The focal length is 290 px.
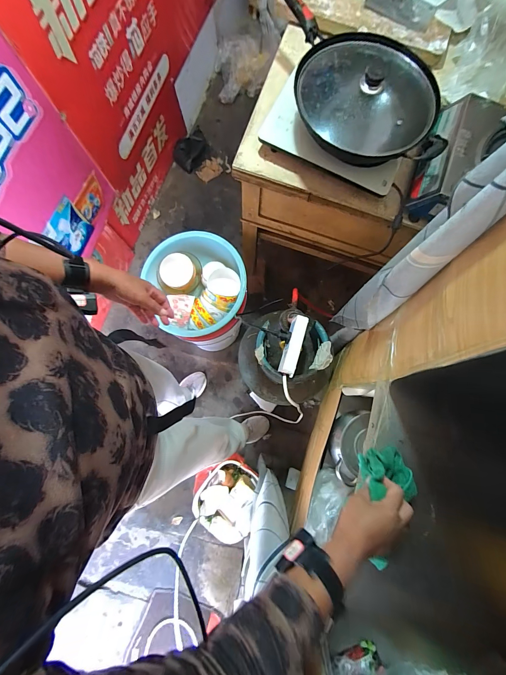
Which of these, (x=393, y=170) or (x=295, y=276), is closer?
(x=393, y=170)

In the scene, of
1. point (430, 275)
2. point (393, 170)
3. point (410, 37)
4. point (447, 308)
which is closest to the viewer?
point (447, 308)

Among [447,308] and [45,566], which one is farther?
[447,308]

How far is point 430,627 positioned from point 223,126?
83.84 inches

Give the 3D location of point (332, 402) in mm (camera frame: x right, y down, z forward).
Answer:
(244, 196, 846)

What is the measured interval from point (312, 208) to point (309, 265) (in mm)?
685

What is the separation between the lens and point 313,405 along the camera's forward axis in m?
1.340

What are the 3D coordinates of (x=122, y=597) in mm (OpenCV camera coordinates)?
(-553, 1115, 1214)

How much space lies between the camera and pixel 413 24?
2.683 feet

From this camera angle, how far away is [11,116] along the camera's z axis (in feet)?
2.655

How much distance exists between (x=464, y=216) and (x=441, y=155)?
20.43 inches

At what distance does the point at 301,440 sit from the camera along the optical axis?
1.303 metres

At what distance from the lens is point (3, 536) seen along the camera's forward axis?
0.166 metres

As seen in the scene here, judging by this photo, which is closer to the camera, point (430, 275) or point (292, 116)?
point (430, 275)

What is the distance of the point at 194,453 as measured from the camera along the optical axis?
26.88 inches

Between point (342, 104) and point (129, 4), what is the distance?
38.92 inches

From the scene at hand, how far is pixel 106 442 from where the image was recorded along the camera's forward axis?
0.255 m

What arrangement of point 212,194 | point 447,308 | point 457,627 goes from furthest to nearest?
point 212,194, point 457,627, point 447,308

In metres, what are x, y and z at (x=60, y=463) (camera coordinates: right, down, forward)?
(-0.134, 0.089, 0.204)

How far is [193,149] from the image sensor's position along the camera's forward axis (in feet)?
5.186

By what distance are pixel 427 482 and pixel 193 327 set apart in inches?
32.84

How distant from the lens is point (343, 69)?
0.695m

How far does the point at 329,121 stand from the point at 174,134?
1.252 metres
